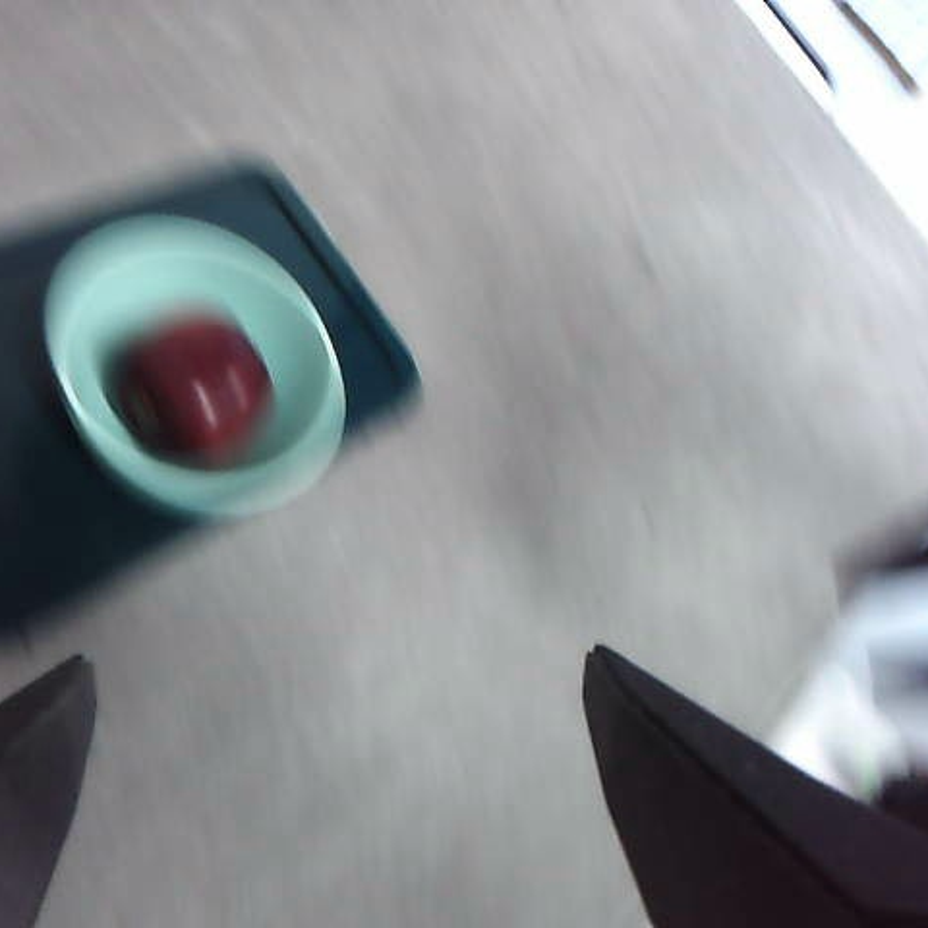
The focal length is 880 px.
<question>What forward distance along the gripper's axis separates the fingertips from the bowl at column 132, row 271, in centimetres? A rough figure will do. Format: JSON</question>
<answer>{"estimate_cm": 30}</answer>
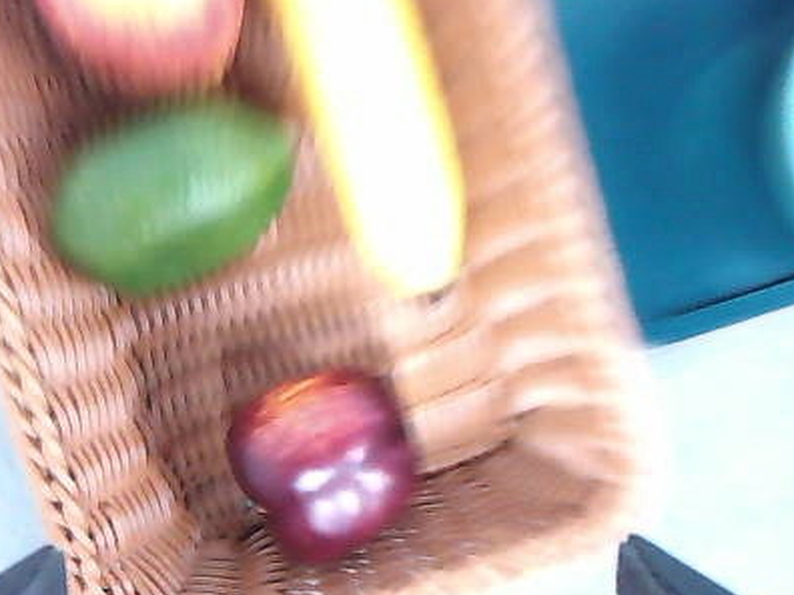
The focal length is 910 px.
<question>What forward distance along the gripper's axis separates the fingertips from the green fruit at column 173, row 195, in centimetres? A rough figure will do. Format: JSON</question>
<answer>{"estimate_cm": 19}</answer>
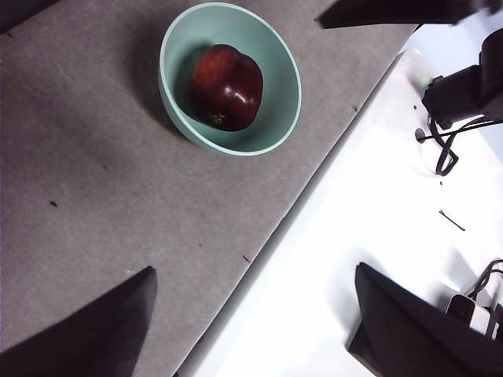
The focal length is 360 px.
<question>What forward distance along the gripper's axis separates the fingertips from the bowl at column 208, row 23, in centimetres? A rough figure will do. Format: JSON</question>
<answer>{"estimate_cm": 22}</answer>
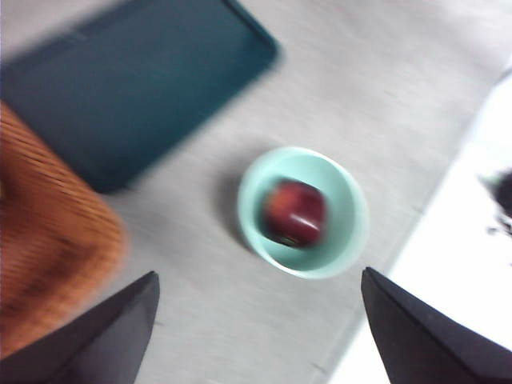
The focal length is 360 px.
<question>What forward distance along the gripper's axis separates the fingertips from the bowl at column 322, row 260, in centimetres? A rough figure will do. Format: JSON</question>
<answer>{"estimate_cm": 20}</answer>
